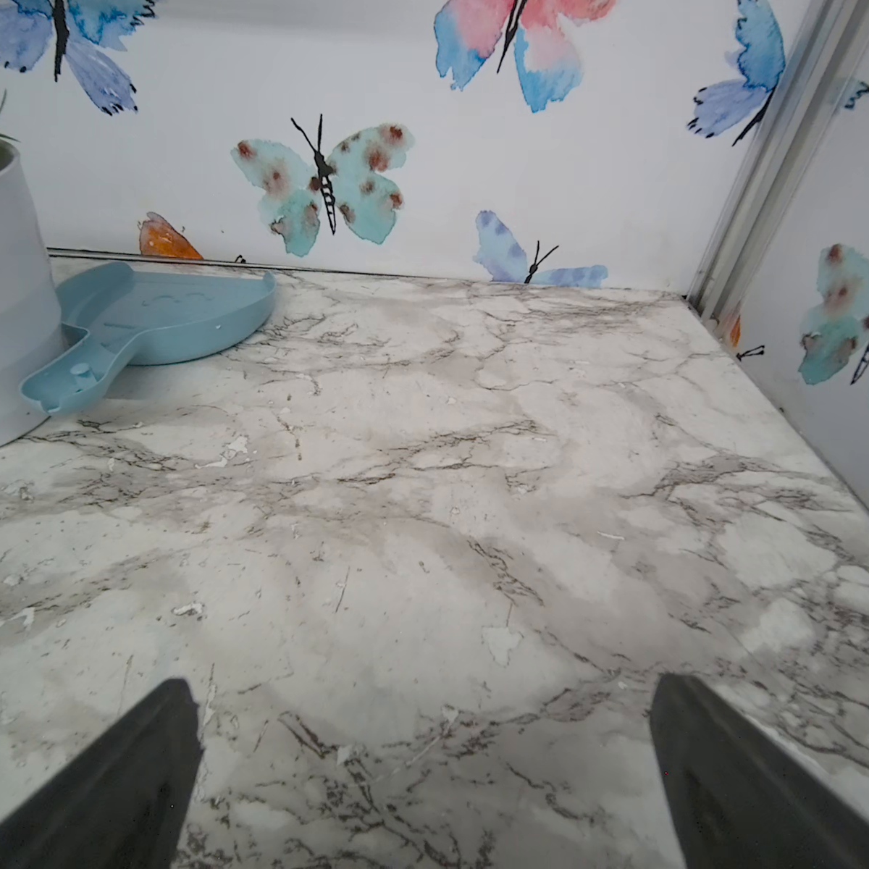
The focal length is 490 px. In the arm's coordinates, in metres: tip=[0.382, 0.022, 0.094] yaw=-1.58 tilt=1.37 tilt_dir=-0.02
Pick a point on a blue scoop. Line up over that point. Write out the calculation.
Blue scoop: pixel (187, 327)
Going straight down, the gripper lands at: (394, 847)
Offset right in the picture ≈ -0.141 m
Offset up in the picture ≈ 0.229 m
Picture right, in the arm's axes = (cos(yaw), sin(yaw)) = (cos(-1.58), sin(-1.58)) = (-0.009, -1.000)
Picture up, in the arm's axes = (-sin(yaw), cos(yaw)) = (1.000, -0.009)
Move = offset right × picture right + offset up × picture up = -0.141 × (-0.009, -1.000) + 0.229 × (1.000, -0.009) = (0.230, 0.139) m
Target = tip + move = (0.382, 0.022) + (0.230, 0.139) = (0.612, 0.161) m
Length of the move = √(0.230² + 0.139²) = 0.269 m
Already lined up (within 0.02 m)? 0.269 ≥ 0.02, so no
